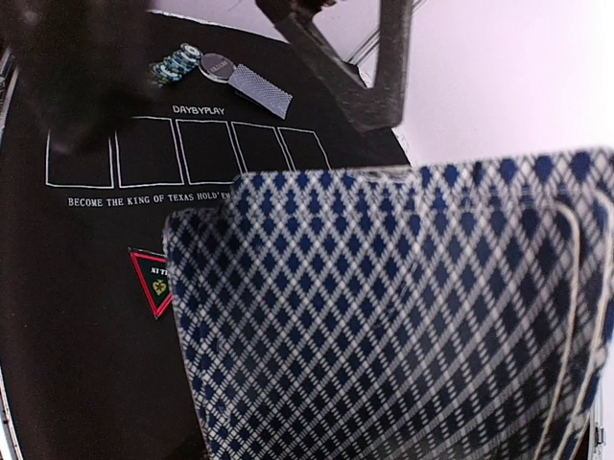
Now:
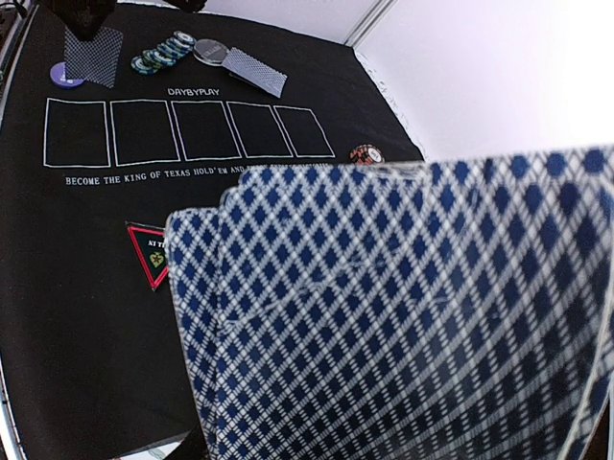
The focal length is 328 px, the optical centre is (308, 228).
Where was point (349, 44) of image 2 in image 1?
[354, 62]
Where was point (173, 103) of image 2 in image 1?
[177, 121]
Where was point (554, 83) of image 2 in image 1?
[556, 117]
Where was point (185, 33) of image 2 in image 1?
[192, 45]
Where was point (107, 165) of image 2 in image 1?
[110, 186]
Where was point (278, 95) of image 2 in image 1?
[283, 116]
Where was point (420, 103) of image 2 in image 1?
[422, 127]
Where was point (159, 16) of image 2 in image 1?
[166, 26]
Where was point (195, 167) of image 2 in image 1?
[198, 191]
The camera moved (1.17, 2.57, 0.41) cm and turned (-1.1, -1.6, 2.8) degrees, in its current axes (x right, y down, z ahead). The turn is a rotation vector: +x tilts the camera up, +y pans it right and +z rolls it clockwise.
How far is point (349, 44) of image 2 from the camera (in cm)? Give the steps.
In image 1: (354, 62)
Lens distortion: too large to triangulate
Depth by eye ≈ 74.6 cm
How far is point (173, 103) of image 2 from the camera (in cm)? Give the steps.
In image 1: (177, 121)
Lens distortion: too large to triangulate
Depth by eye ≈ 35.8 cm
